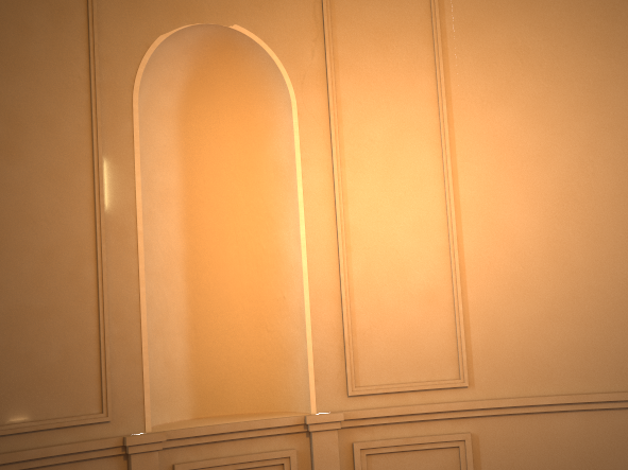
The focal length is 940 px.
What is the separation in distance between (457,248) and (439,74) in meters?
1.06

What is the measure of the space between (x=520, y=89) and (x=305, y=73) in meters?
1.29

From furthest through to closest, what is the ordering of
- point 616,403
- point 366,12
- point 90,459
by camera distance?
point 366,12 → point 616,403 → point 90,459

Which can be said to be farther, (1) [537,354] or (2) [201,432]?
(1) [537,354]

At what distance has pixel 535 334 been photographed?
17.9 ft

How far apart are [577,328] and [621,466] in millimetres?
809

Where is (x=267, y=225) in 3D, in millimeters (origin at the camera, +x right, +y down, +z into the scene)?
(-280, -58, 5704)

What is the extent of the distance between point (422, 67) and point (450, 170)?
2.14 ft

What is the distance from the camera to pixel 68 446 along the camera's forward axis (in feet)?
15.5

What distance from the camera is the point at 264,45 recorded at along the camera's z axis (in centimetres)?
551

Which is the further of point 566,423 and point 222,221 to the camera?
point 222,221

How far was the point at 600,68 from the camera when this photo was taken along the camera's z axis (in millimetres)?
5471

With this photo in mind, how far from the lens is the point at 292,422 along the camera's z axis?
5.28 meters

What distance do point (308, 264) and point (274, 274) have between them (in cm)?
30

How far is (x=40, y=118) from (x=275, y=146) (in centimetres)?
141

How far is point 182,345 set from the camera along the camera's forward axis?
5590 mm

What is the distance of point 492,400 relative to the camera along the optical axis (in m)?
5.40

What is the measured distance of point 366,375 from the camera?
17.8 ft

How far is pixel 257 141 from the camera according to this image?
5767mm

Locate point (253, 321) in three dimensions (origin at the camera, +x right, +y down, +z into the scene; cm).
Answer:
(-36, 52, 570)

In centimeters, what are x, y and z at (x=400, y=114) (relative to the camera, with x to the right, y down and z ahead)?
(52, -73, 561)

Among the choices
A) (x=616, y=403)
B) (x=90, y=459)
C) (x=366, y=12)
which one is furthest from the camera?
(x=366, y=12)

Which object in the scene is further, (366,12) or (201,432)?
(366,12)
